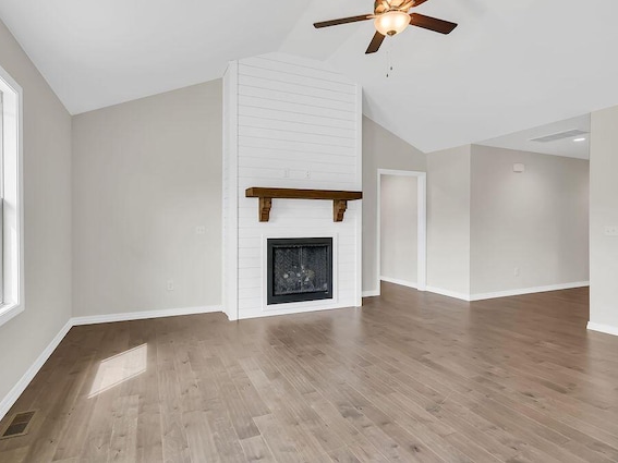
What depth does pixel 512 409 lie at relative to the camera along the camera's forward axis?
2.44m

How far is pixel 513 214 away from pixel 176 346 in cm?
564

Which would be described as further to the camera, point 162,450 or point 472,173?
point 472,173

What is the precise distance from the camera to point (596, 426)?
7.42 feet

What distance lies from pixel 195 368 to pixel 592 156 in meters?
4.87

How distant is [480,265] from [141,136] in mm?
5330

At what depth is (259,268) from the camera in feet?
15.4

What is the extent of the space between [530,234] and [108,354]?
6535mm

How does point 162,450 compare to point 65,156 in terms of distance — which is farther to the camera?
point 65,156

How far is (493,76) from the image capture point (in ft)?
13.7

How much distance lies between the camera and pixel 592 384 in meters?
2.86

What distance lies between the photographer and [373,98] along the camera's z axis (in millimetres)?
5562

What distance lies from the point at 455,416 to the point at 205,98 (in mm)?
4533

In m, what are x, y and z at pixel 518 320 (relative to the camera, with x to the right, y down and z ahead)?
(2.63, 1.13, 4.67)

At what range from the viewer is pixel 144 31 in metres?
3.03

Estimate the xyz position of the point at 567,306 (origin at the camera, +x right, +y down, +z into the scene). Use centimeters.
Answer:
(378, 110, 546)

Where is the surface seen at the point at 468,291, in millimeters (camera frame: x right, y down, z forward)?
(2483, 939, 5770)

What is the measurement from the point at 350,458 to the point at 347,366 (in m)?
1.21

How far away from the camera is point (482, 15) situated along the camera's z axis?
11.4ft

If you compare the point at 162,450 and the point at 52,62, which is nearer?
the point at 162,450

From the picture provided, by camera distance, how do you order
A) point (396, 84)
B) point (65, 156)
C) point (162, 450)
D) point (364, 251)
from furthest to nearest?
1. point (364, 251)
2. point (396, 84)
3. point (65, 156)
4. point (162, 450)

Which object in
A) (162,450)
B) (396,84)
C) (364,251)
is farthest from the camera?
(364,251)

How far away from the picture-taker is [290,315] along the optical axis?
4.80 meters
